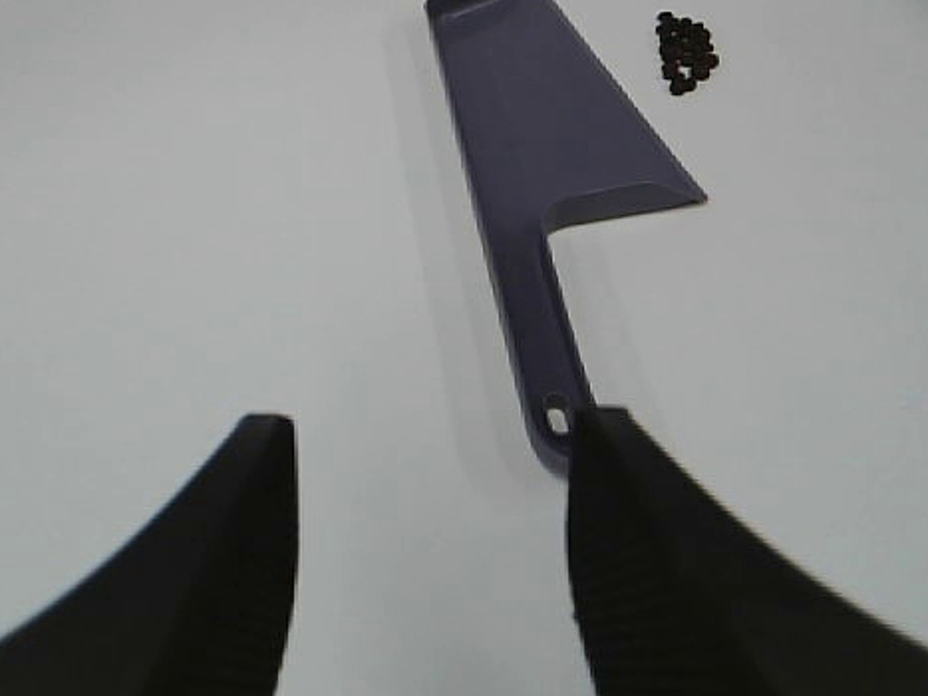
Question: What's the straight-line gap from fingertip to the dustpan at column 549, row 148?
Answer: My estimate: 41.6cm.

